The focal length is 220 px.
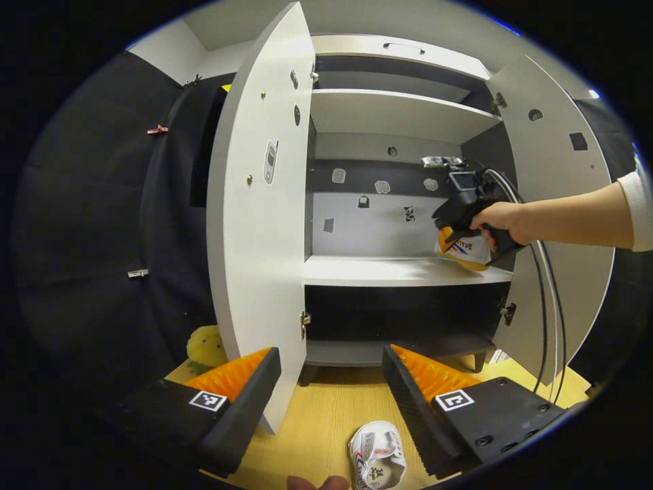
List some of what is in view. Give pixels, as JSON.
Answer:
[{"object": "pale wooden floor", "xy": [325, 422]}]

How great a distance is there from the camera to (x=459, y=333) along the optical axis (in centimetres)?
43.8

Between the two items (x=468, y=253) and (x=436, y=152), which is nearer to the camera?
(x=468, y=253)

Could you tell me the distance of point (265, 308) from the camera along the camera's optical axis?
0.205m

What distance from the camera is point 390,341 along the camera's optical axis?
0.447 meters

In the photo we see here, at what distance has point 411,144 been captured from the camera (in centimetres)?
58.4

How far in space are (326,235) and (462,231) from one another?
0.390 m

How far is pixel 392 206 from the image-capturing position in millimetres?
618

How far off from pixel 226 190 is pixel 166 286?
35.15 inches

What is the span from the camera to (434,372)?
0.306ft

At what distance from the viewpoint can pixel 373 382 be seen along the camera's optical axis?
0.442 metres

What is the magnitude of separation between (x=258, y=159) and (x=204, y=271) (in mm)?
798

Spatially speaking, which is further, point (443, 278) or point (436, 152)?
point (436, 152)

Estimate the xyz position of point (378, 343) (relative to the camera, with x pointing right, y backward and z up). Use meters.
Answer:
(0.119, -0.445, -0.257)

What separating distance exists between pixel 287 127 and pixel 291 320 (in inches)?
11.95

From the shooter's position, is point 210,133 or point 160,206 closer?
point 210,133

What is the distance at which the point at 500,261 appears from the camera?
0.409 metres

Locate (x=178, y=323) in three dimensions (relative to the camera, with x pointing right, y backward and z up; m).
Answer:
(-0.668, -0.753, -0.397)
